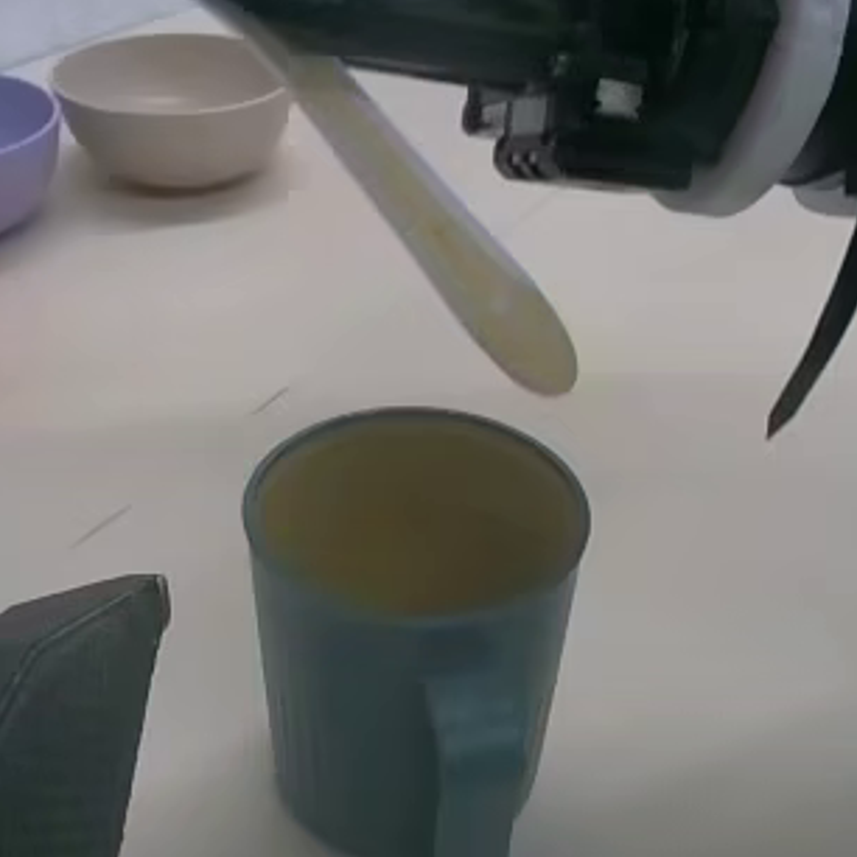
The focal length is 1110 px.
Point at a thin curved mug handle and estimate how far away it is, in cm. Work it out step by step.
Position in the image: (477, 723)
Opposite edges: (438, 798), (519, 798)
Span in pixels = 519 - 438 = 81 px
True span ≈ 1.9 cm
Depth = focal length * true span / span in pixels = 1110 * 1.9 / 81 = 26.0 cm
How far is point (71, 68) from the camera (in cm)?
59.4
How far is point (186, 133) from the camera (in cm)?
53.7
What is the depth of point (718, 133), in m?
0.194
